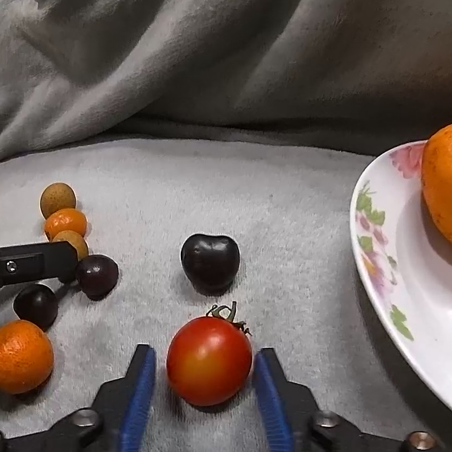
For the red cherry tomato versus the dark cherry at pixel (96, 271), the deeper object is the dark cherry.
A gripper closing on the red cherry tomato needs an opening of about 0.032 meters.
